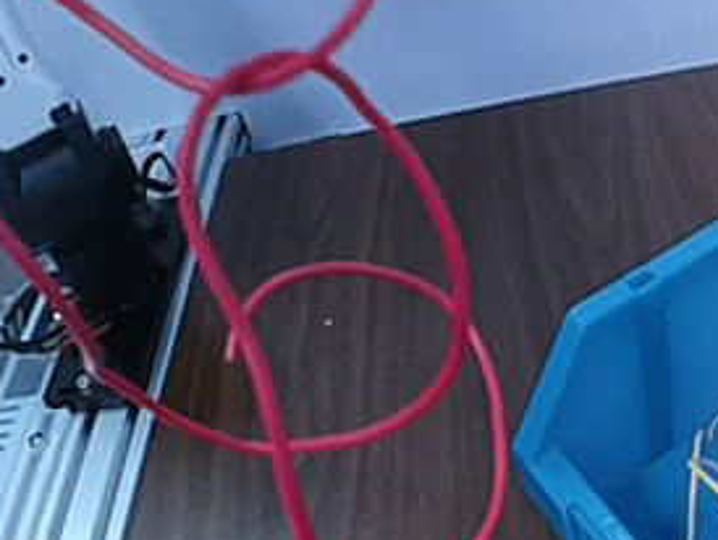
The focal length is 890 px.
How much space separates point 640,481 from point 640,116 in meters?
0.30

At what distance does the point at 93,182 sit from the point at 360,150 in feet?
0.74

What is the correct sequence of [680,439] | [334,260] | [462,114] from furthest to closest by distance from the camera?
[462,114]
[334,260]
[680,439]

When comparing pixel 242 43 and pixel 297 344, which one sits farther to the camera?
pixel 242 43

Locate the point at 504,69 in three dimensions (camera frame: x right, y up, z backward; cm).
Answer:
(11.7, 16.1, -69.9)

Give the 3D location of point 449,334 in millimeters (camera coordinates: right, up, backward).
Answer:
(50, -36, -492)

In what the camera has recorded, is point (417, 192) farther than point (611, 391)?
Yes

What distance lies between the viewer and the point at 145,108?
2.472 ft

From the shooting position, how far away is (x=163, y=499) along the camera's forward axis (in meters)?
0.46

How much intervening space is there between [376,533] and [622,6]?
0.46m

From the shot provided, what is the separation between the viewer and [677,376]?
359 millimetres

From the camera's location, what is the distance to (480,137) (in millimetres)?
630

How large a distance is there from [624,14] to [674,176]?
0.605ft

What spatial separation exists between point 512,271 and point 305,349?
12.9 cm

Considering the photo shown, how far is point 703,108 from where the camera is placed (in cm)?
58.3

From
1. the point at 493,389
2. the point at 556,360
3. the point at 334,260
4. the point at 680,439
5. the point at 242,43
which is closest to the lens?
the point at 556,360

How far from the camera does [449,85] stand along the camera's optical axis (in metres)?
0.71

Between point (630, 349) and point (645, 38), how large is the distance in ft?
1.37

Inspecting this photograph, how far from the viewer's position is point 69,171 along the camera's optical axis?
489 millimetres

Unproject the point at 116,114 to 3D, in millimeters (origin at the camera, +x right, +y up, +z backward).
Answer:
(-214, 136, -757)

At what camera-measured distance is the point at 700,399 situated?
0.38 meters

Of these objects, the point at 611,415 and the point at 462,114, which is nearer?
the point at 611,415

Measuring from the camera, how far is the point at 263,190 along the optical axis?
2.154ft
